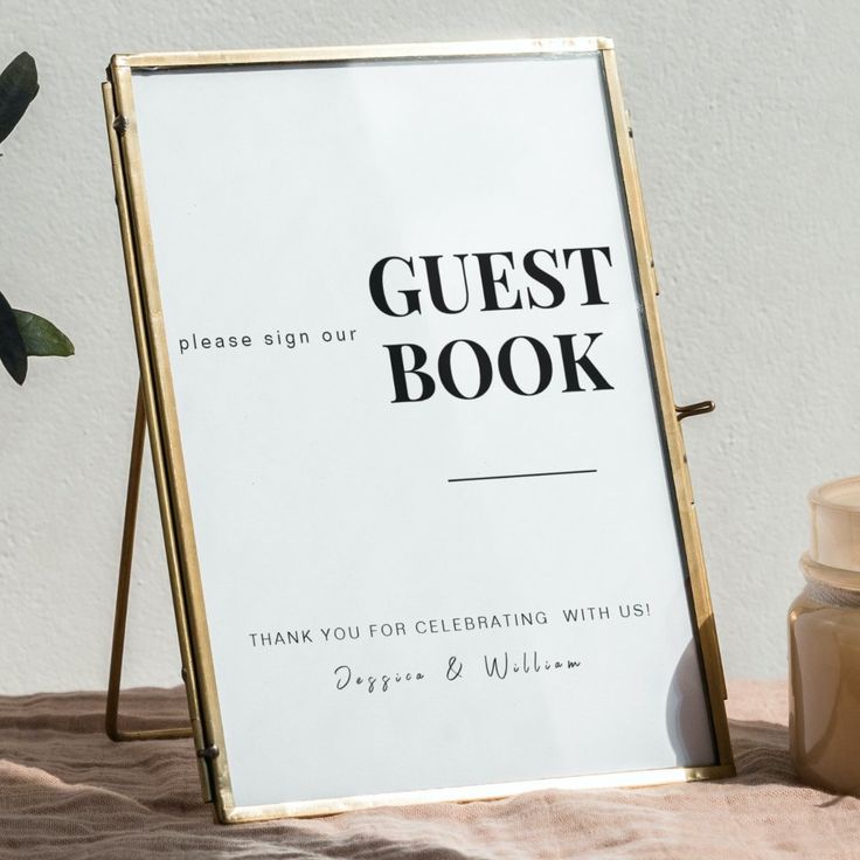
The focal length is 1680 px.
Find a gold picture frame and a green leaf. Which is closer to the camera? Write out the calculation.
Gold picture frame: at (173, 453), depth ~ 37.1 cm
Green leaf: at (42, 335), depth ~ 44.0 cm
Comparison: 37.1 < 44.0
Closer: gold picture frame
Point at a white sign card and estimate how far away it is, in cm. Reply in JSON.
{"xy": [418, 428], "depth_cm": 38.8}
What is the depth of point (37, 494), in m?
0.507
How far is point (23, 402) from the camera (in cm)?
50.7
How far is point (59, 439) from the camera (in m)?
0.508
